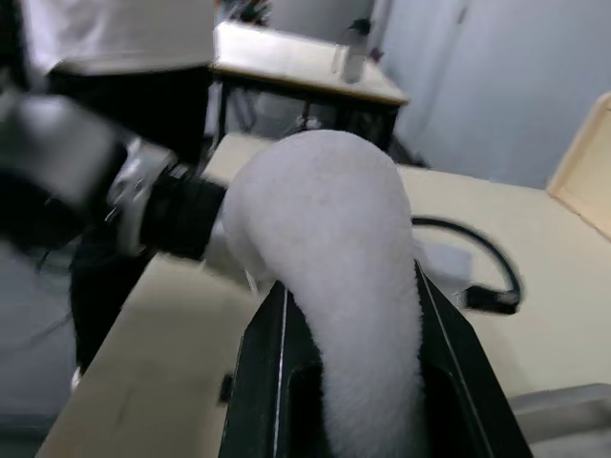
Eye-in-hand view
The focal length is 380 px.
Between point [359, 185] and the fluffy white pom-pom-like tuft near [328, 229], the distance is 11 mm.
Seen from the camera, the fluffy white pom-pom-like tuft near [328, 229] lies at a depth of 66 mm.
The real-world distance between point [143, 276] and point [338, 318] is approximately 298 mm.
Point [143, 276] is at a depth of 319 mm.
